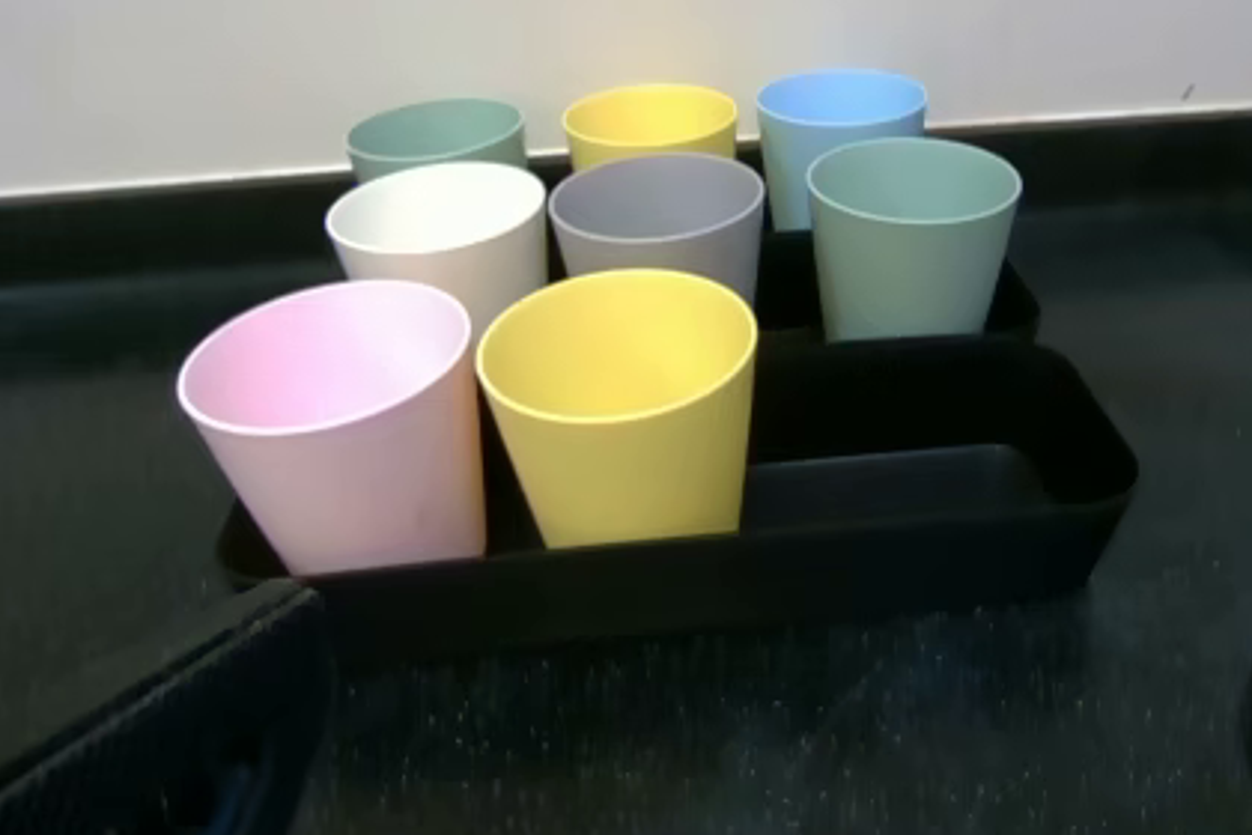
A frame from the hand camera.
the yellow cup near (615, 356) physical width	6.4 cm
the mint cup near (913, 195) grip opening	6.7 cm
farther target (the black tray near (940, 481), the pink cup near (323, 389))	The black tray
